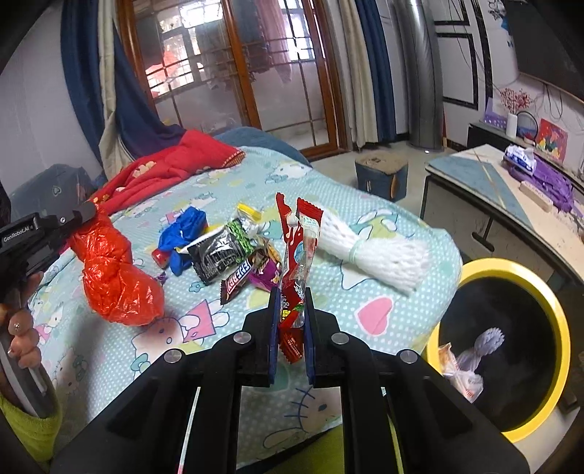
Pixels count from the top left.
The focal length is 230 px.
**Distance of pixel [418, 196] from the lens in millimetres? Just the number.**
1264

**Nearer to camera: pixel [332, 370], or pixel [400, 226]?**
pixel [332, 370]

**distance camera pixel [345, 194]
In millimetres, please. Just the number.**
332

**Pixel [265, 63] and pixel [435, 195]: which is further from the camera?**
pixel [265, 63]

